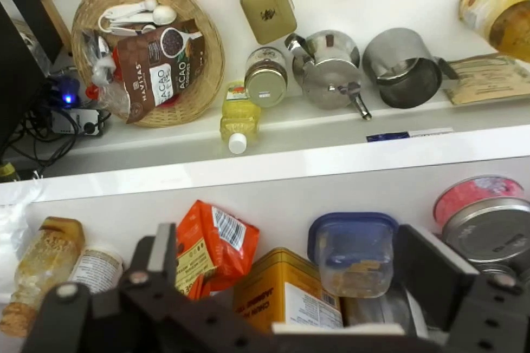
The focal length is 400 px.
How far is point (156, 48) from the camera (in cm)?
66.9
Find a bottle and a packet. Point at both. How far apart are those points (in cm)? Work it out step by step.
Bottle: pixel (240, 110), depth ≈ 71.6 cm
Packet: pixel (161, 54), depth ≈ 68.0 cm
Difference across the image ≈ 16.4 cm
Depth difference = 71.6 − 68.0 = 3.6 cm
Distance = √(difference across the image² + depth difference²) = √(16.4² + 3.6²) = 16.8 cm
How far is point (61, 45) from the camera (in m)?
0.767
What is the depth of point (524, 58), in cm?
53.0
